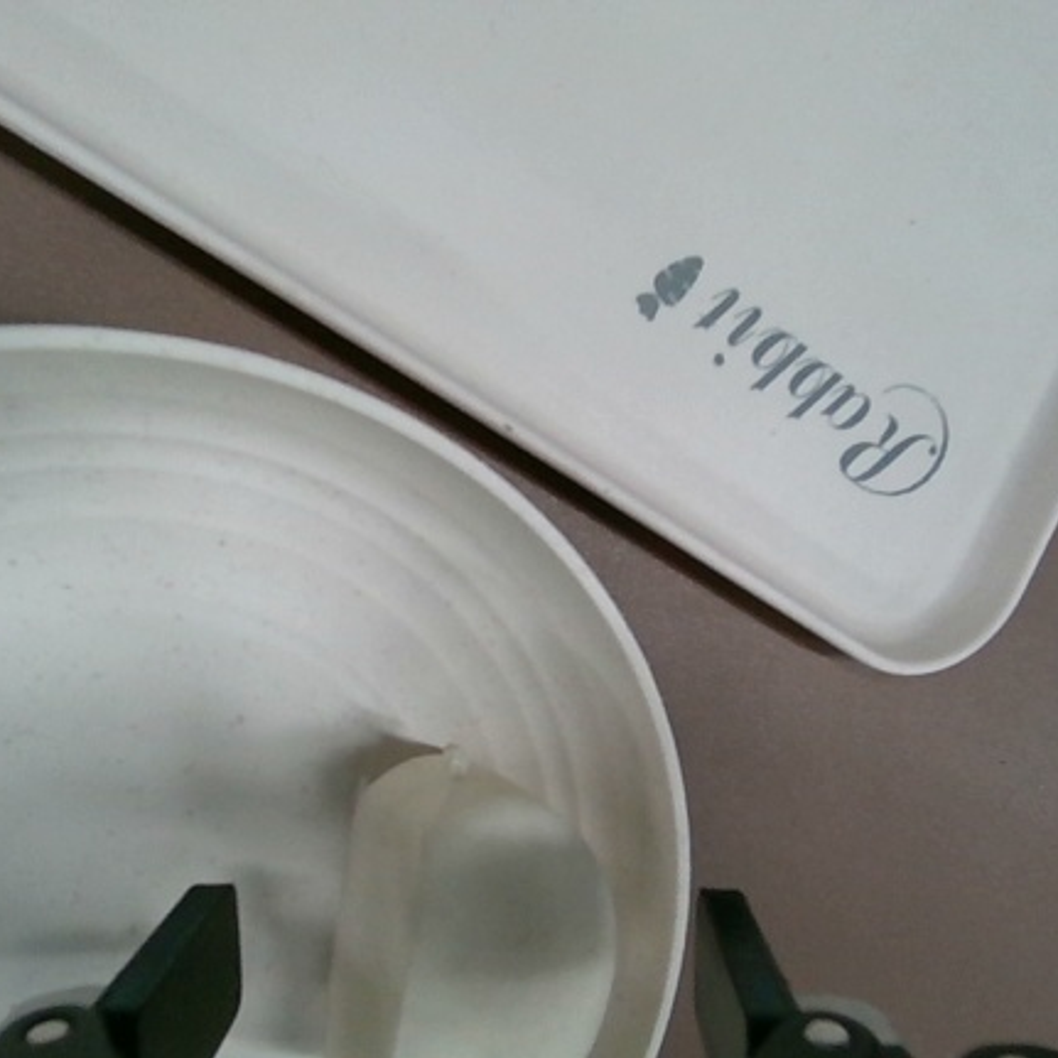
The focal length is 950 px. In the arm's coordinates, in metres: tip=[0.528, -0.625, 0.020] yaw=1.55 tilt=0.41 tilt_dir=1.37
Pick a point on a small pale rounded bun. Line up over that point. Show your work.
Small pale rounded bun: at (467, 968)
Where the gripper would land: (465, 959)
Offset right in the image ~ -0.005 m
Offset up in the image ~ 0.008 m
Image right, in the arm's axes = (cos(yaw), sin(yaw)) = (cos(1.55), sin(1.55)) = (0.021, 1.000)
Image up, in the arm's axes = (-sin(yaw), cos(yaw)) = (-1.000, 0.021)
Move = offset right * image right + offset up * image up = -0.005 * (0.021, 1.000) + 0.008 * (-1.000, 0.021) = (-0.008, -0.005) m
New position = tip + move = (0.528, -0.625) + (-0.008, -0.005) = (0.520, -0.630) m
Distance to move = sqrt((-0.008)**2 + (-0.005)**2) = 0.009 m
Lined up already (within 0.02 m)? 0.009 < 0.02, so yes
